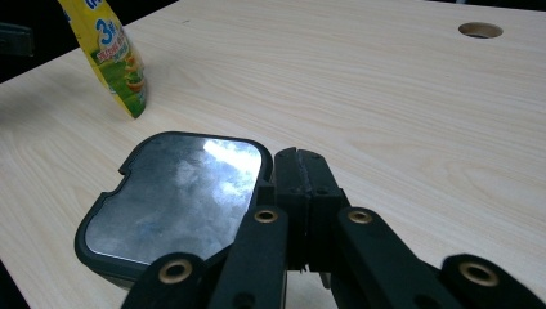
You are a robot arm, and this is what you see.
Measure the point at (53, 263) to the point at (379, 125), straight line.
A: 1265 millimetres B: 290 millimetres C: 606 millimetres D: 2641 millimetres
B
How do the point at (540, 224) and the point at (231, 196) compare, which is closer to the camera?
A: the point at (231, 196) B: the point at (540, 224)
A
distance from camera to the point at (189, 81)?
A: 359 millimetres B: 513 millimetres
A
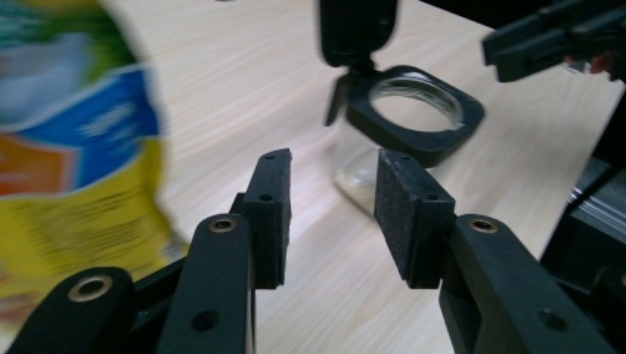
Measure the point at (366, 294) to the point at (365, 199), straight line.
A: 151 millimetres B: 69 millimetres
B
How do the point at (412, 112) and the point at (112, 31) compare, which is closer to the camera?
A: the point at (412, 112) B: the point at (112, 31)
B
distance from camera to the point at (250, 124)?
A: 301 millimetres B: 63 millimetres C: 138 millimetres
A
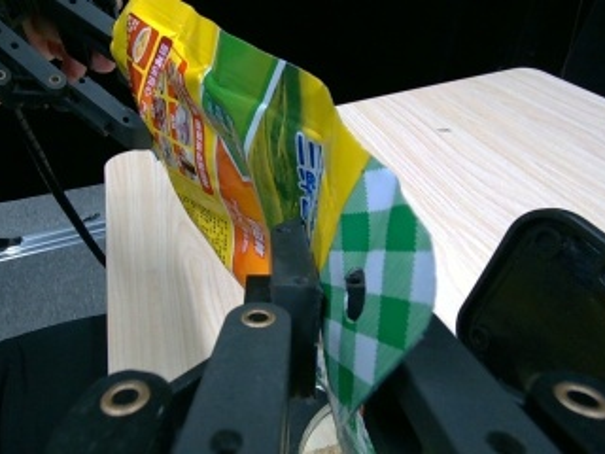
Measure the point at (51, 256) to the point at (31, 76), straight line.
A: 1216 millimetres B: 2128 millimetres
A
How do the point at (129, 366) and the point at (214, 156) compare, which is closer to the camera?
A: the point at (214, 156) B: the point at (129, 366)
A
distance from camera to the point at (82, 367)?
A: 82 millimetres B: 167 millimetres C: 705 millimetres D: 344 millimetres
D
